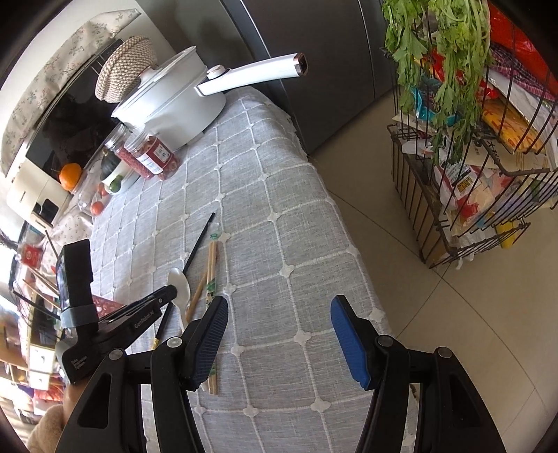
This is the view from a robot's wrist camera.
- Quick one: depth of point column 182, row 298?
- About 24.9 centimeters.
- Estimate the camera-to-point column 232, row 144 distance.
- About 34.3 centimeters.
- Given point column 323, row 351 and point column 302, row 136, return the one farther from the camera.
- Point column 302, row 136.
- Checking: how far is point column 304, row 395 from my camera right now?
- About 16.2 centimeters.
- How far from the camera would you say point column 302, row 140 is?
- About 56.8 centimeters.
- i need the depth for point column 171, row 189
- About 36.1 centimeters.
